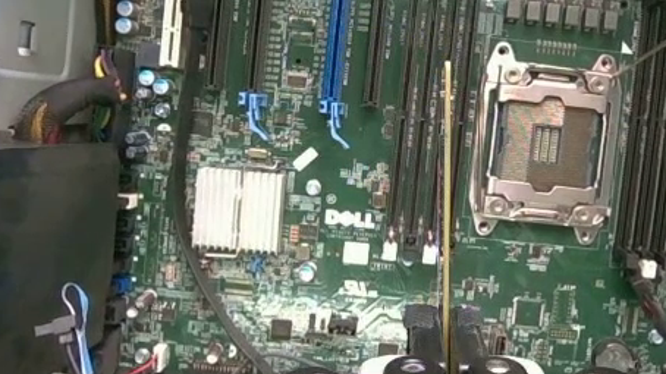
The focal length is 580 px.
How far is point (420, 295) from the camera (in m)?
0.313
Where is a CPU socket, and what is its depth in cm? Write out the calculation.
Pixel: (547, 119)
Edges: (537, 221), (552, 67)
Size in the image = √((552 − 537)² + (221 − 67)²) = 155 px
Physical size ≈ 8.3 cm
Depth = focal length × physical size ÷ size in the image = 580 × 8.3 ÷ 155 = 31.1 cm
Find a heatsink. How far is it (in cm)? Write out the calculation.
Pixel: (236, 203)
Edges: (194, 208), (281, 214)
Size in the image = √((281 − 194)² + (214 − 208)²) = 87 px
Physical size ≈ 4.6 cm
Depth = focal length × physical size ÷ size in the image = 580 × 4.6 ÷ 87 = 30.7 cm
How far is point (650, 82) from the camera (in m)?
0.313
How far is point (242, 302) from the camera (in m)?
0.309
